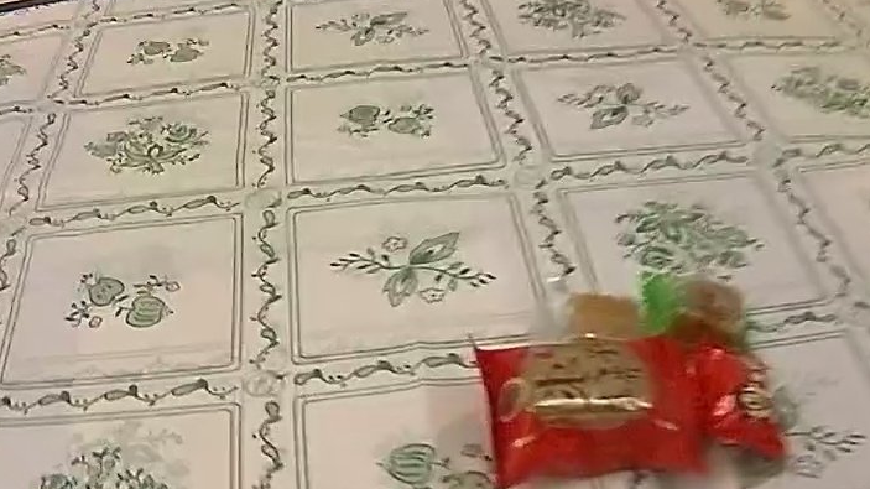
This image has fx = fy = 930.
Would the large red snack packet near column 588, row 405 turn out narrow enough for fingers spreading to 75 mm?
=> Yes.
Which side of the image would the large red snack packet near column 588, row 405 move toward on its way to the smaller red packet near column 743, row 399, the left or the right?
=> right
